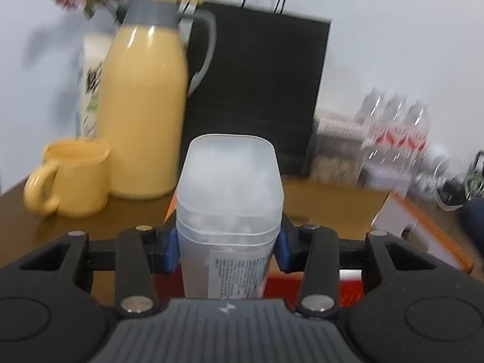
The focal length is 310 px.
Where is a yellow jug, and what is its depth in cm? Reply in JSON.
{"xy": [143, 89], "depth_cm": 41.4}
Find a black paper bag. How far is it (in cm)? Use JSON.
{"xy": [261, 82], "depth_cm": 55.7}
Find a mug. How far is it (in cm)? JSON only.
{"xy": [70, 183], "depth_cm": 35.3}
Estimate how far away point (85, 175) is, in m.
0.361
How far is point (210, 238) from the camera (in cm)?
11.3
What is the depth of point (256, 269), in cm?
12.1
